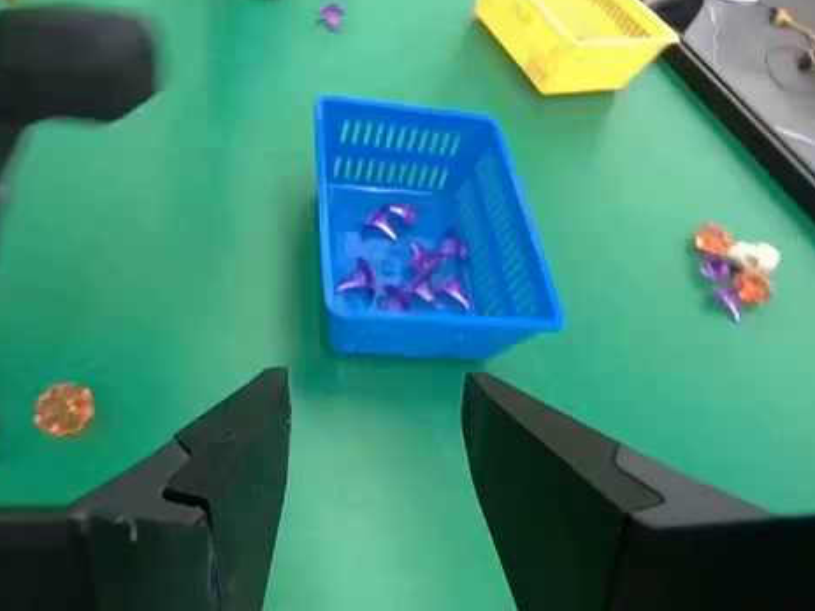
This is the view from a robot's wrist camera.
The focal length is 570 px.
In the gripper's forward direction, the gap from the tips to the slotted blue tray seen at (524,287) measures 7 in.
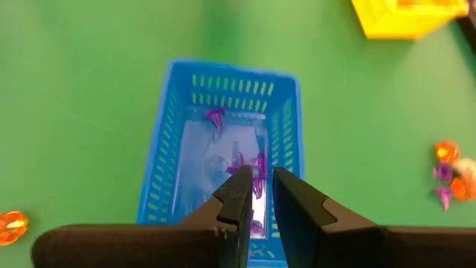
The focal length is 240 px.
In the gripper's forward direction, the gap from the tips to the thin purple trinket seen at (258,170) measures 4 in.
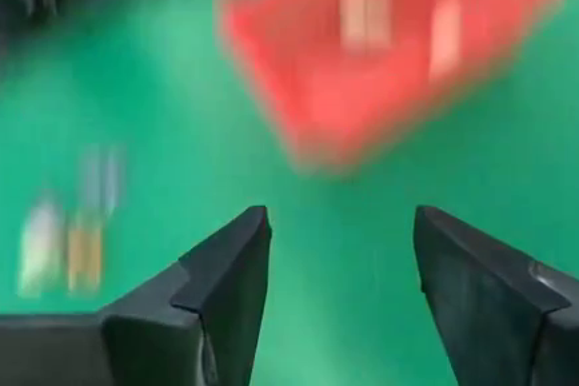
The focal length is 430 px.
In the gripper's forward direction, the gap from the tips to the red tray seen at (391,27) measures 7 in.
